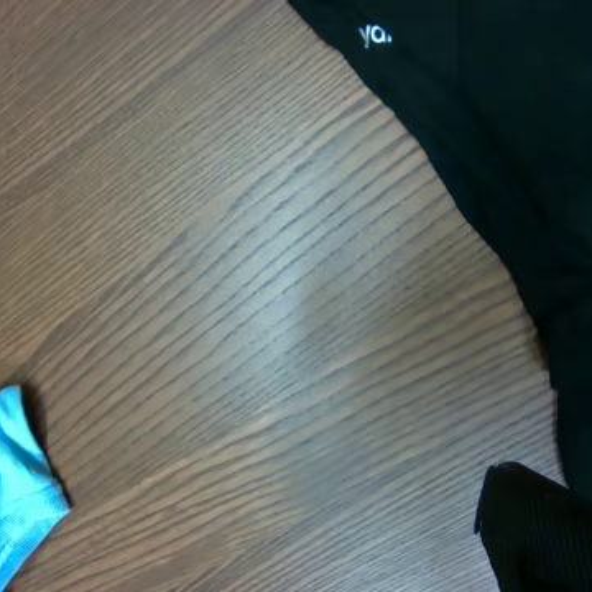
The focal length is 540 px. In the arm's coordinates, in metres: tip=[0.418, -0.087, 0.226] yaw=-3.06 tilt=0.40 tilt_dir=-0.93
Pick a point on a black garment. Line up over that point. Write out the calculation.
Black garment: pixel (576, 104)
Where the gripper would land: (315, 316)
Offset right in the image ~ 0.127 m
Offset up in the image ~ 0.113 m
Image right, in the arm's axes = (cos(yaw), sin(yaw)) = (cos(-3.06), sin(-3.06)) = (-0.997, -0.082)
Image up, in the arm's axes = (-sin(yaw), cos(yaw)) = (0.082, -0.997)
Move = offset right * image right + offset up * image up = 0.127 * (-0.997, -0.082) + 0.113 * (0.082, -0.997) = (-0.117, -0.123) m
New position = tip + move = (0.418, -0.087) + (-0.117, -0.123) = (0.301, -0.210) m
Length of the move = sqrt((-0.117)**2 + (-0.123)**2) = 0.170 m
Lined up to begin with (within 0.02 m)? 0.170 >= 0.02, so no
